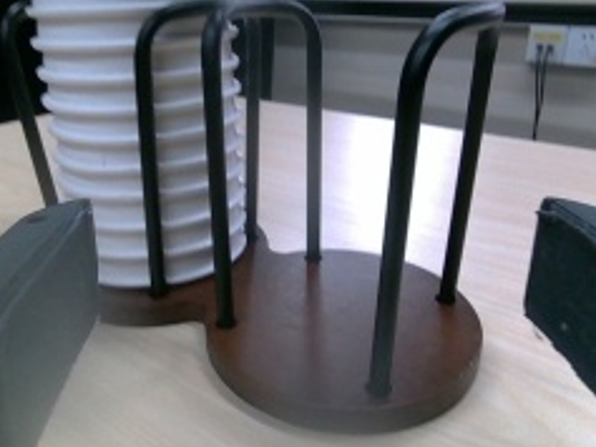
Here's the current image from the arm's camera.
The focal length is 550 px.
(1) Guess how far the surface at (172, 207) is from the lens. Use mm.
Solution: Around 224 mm.
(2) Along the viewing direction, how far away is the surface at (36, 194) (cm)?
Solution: Around 36.6 cm.
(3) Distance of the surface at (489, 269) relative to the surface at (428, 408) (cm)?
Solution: Around 11.7 cm.
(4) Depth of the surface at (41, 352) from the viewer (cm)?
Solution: Around 7.5 cm.
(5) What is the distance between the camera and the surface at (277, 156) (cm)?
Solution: Around 44.8 cm.
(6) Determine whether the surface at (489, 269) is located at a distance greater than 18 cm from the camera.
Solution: Yep.
